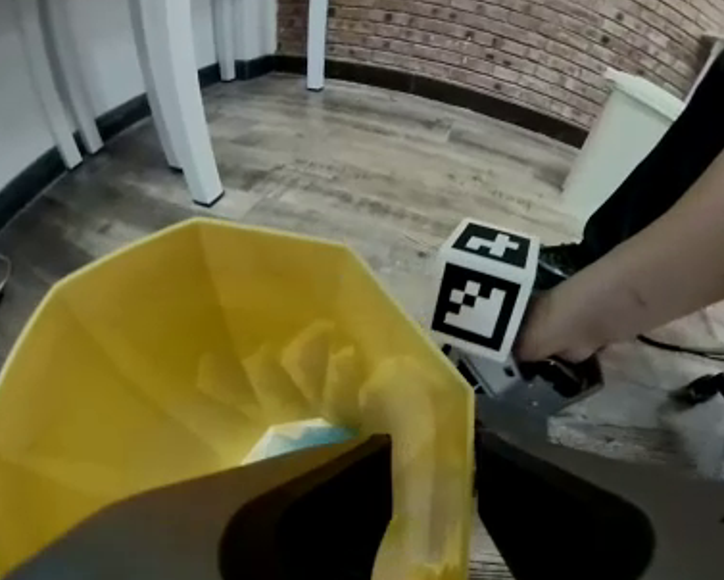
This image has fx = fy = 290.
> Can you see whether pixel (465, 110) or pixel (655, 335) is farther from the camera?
Pixel (465, 110).
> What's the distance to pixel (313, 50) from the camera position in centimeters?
Approx. 103.5 cm.
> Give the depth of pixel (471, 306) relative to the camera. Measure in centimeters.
Approx. 17.9 cm.
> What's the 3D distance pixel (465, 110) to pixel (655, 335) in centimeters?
Approx. 119.2 cm.
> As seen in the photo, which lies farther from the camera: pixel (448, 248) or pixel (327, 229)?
Pixel (327, 229).
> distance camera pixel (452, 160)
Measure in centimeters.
Approx. 81.8 cm.
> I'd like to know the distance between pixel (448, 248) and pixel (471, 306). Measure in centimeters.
Approx. 4.1 cm.
